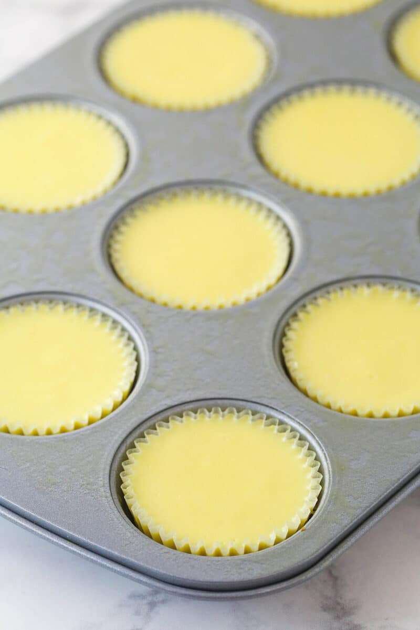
Can you measure the pleated paper liner seen at 221,481 to the spot at pixel 95,182 in metres? Number only.

0.172

Can you measure the spot at pixel 142,413 to the paper cupcake liner seen at 217,545 in metres? Number only.

0.061

Can you measure the spot at pixel 246,323 to the spot at pixel 13,183 in metres? Number only.

0.134

Distance of the spot at pixel 142,413 from the lens in metres? Number only.

0.513

Are the camera and the paper cupcake liner seen at 217,545 separated by more than 0.3 m?

Yes.

which is deeper the spot at pixel 13,183 or the pleated paper liner seen at 221,481

spot at pixel 13,183

What distance is the spot at pixel 95,182 from the camera at in metres? Number only.

0.613

Depth reading at the spot at pixel 246,323 in metres? Number only.

0.547

